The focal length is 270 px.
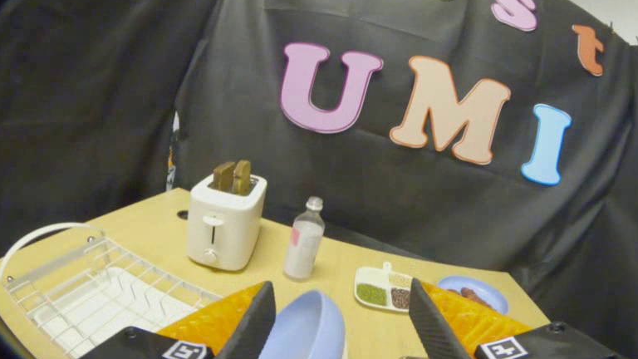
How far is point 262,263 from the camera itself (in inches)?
21.59

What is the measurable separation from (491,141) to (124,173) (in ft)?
3.791

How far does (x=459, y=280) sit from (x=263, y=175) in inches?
26.82

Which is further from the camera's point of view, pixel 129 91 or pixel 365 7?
pixel 365 7

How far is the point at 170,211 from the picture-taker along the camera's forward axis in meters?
0.678

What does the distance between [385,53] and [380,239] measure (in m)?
0.674

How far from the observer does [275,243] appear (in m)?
0.636

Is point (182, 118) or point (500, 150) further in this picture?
point (182, 118)

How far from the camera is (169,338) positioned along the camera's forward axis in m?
0.072

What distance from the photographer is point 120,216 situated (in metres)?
0.580

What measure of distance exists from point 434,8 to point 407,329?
39.77 inches

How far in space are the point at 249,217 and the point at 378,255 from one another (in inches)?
14.20

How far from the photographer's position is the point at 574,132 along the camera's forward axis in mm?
605

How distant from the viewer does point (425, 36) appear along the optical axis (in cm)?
68.8

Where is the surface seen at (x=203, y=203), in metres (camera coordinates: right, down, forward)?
(-0.210, 0.048, 0.458)

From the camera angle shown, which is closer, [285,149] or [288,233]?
[288,233]

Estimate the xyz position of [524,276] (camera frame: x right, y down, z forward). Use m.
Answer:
(0.704, 0.394, 0.688)

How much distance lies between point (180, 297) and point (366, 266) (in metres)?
0.419

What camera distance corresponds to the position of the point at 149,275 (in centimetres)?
40.3

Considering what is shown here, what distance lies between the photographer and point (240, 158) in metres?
0.880

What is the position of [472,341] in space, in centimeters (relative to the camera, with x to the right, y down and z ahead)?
(5.5, 7.1, 7.2)
